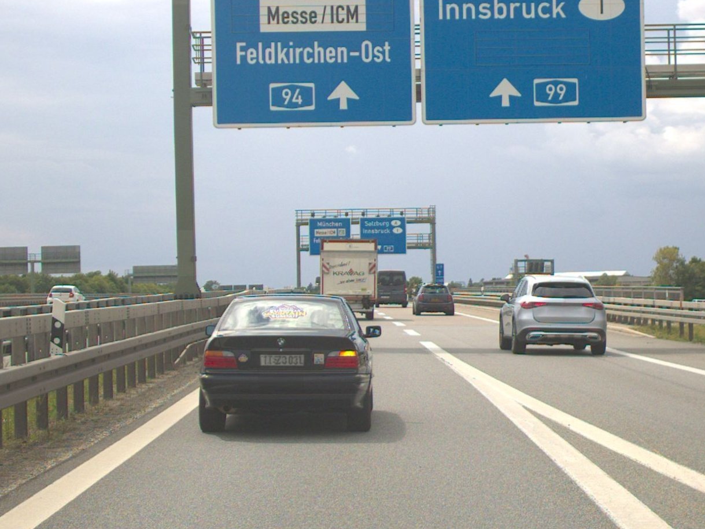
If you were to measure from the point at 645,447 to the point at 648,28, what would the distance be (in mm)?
30145

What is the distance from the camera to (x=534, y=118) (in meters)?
46.7

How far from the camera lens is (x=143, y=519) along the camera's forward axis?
1249 cm

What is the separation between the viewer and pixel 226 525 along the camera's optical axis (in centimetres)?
1211

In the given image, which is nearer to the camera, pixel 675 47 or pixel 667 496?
pixel 667 496

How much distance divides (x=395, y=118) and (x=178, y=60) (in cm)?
526

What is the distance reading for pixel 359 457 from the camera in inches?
655

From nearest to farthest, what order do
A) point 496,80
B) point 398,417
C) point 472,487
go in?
1. point 472,487
2. point 398,417
3. point 496,80

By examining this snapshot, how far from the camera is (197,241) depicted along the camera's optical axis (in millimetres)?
47029

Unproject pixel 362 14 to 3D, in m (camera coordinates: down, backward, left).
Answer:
(-5.84, -46.76, -0.25)

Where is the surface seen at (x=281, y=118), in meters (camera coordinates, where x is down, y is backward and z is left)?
(-3.41, -46.68, 1.67)

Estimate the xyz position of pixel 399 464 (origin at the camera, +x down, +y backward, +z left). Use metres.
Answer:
(1.62, -16.14, -0.38)

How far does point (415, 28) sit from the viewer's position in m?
46.8

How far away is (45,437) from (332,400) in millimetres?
2930

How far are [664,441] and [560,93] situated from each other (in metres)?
28.9

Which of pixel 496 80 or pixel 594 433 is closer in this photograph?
pixel 594 433

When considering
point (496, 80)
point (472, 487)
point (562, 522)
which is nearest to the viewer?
point (562, 522)

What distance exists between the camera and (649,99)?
46747 millimetres

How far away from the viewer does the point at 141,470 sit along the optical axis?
51.1ft

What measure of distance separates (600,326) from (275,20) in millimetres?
12332

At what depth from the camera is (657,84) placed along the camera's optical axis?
4677 cm

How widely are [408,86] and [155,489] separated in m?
33.3

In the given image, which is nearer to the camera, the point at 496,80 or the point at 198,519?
the point at 198,519
